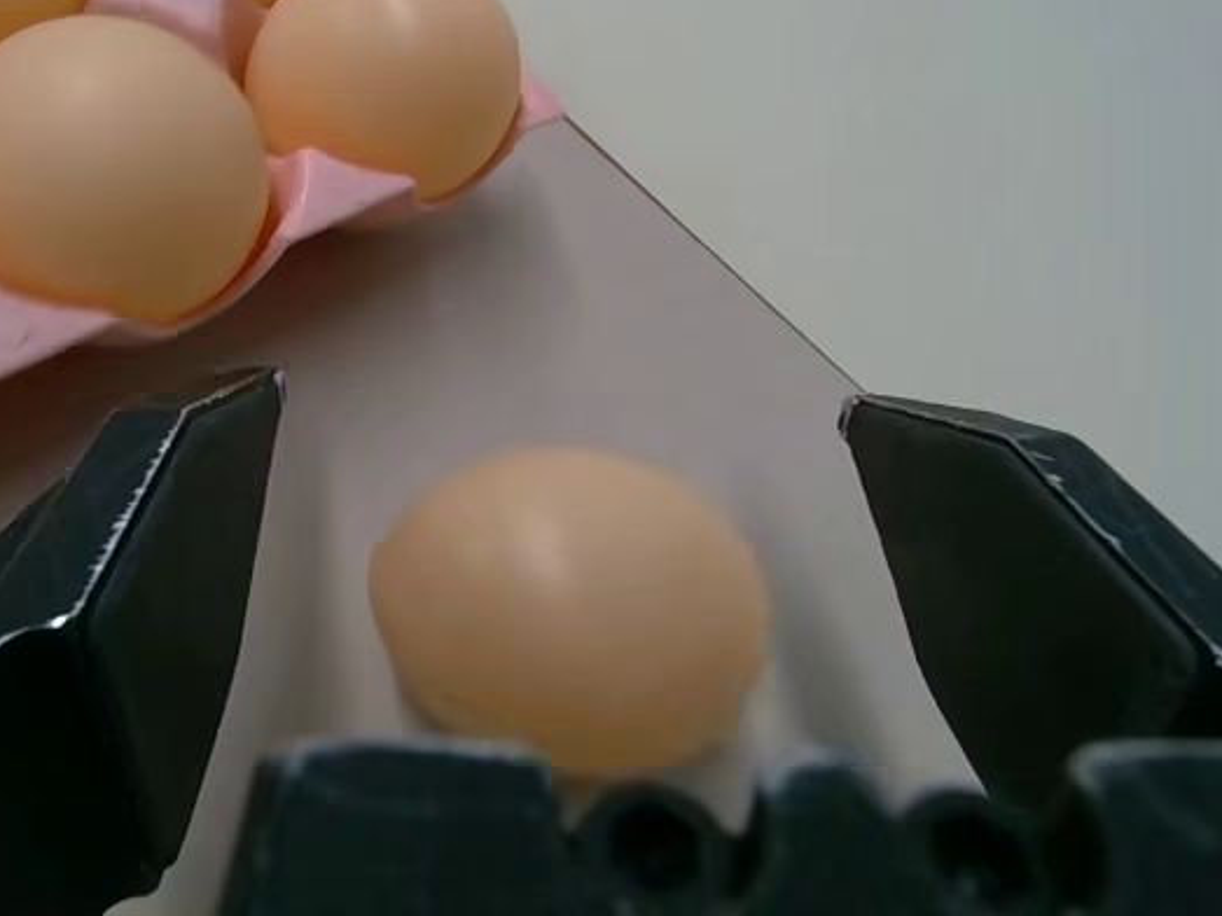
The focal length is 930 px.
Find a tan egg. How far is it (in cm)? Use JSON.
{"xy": [573, 606], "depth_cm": 9.1}
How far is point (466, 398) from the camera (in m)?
0.139
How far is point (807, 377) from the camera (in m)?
0.158
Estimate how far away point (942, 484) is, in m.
0.083
